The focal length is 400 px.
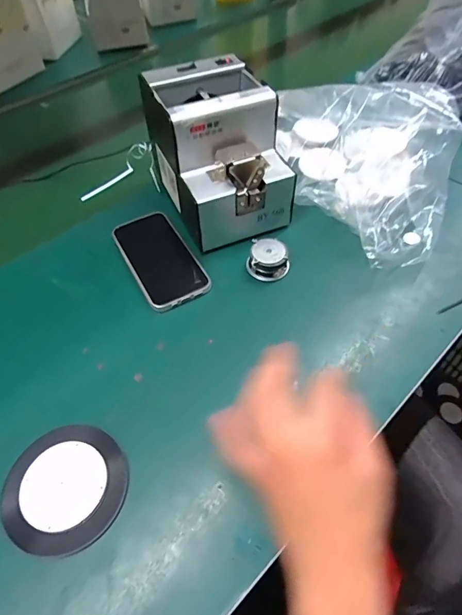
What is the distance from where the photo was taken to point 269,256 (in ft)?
1.481

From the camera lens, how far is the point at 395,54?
67.3 centimetres

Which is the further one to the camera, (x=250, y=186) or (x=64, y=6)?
(x=64, y=6)

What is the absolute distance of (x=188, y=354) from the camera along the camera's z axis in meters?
0.407

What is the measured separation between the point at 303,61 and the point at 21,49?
28.83 inches

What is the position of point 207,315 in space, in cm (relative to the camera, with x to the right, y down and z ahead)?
(-2.6, 0.9, 43.6)

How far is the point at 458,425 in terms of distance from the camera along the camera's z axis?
106.9cm

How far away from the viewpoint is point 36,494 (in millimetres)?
324

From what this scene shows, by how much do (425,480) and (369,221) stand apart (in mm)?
312

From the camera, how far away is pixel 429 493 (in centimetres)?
46.0

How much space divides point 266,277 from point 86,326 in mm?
210

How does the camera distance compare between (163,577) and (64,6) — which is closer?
(163,577)

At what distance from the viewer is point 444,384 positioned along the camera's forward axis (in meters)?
1.133

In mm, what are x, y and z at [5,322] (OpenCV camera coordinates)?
(-250, 16, 439)

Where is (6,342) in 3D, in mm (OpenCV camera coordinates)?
(-242, 37, 426)

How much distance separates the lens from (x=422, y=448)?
0.487 m

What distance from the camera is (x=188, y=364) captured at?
40.0cm

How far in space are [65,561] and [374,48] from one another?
1.444 metres

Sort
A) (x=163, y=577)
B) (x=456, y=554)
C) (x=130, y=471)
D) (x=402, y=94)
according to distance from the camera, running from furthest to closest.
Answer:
1. (x=402, y=94)
2. (x=456, y=554)
3. (x=130, y=471)
4. (x=163, y=577)

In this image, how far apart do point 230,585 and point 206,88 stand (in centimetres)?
50.9

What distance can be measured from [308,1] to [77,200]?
4.102 feet

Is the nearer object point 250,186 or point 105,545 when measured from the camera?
point 105,545

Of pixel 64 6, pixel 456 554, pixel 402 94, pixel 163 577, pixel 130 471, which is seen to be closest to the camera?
pixel 163 577
